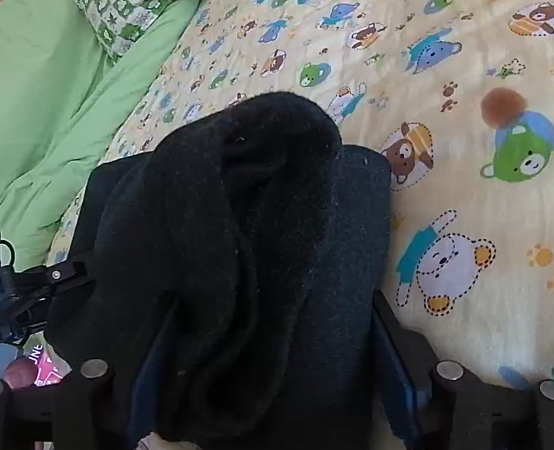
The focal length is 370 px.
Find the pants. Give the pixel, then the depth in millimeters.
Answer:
(251, 286), 100 millimeters

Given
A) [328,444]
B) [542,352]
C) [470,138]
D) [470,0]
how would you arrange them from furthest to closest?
1. [470,0]
2. [470,138]
3. [328,444]
4. [542,352]

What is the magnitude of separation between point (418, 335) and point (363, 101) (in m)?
0.136

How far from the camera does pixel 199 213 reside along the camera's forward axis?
103 millimetres

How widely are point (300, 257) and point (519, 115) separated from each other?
0.291 feet

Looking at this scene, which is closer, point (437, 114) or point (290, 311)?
point (290, 311)

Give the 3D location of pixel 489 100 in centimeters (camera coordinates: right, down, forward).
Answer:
(8.0, -4.5, 11.6)

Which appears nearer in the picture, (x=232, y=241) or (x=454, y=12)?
(x=232, y=241)

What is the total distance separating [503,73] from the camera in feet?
0.379

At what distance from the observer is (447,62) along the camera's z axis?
145 mm

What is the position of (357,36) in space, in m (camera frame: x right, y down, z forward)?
(0.056, -0.127, 0.226)

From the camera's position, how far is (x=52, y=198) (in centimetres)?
52.4

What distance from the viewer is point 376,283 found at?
112 millimetres

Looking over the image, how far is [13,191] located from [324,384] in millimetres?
721

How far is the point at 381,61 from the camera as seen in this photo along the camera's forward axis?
194mm

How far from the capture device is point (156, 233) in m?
0.114

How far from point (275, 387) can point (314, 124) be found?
7.6 centimetres

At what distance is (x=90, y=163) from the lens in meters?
0.541
